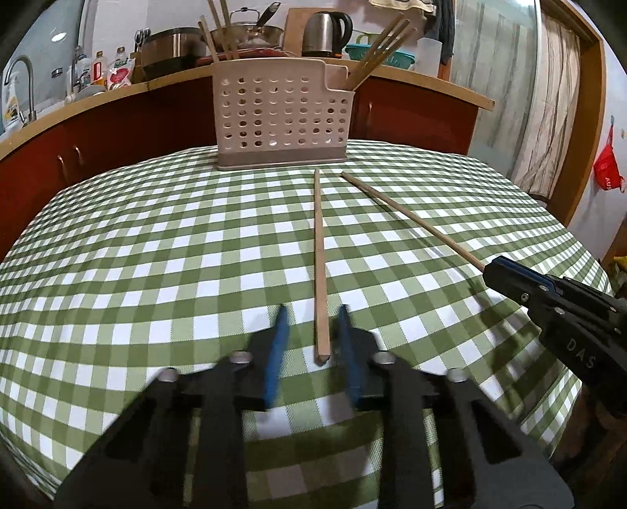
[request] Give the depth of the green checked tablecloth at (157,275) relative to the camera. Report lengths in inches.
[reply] about 5.8 inches
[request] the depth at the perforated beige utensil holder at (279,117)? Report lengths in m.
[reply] about 0.263 metres
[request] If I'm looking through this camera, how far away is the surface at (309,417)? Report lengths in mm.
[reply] about 89 millimetres
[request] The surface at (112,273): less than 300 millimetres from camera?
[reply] yes
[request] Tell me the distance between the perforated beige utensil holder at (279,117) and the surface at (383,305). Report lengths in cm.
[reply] about 24.9 centimetres
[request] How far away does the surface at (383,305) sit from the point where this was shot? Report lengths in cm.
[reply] about 14.0 centimetres
